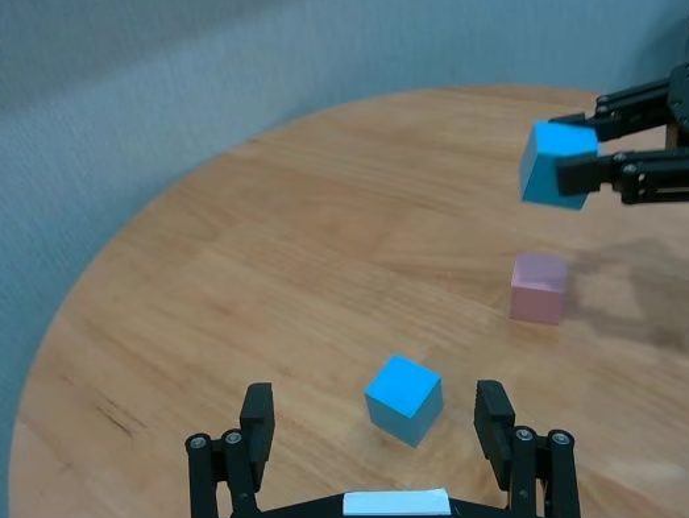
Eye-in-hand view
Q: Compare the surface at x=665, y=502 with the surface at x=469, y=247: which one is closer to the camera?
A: The surface at x=665, y=502.
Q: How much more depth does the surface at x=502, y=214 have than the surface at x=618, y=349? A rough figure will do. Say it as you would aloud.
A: Eleven centimetres.
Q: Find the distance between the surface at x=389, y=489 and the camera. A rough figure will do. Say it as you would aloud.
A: Twenty-six centimetres.
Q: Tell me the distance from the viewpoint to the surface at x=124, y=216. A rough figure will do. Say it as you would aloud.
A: Fifty-two centimetres.
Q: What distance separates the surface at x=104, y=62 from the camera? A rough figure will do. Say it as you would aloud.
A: Forty-five centimetres.
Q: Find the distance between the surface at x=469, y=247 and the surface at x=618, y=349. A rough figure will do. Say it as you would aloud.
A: Twelve centimetres.
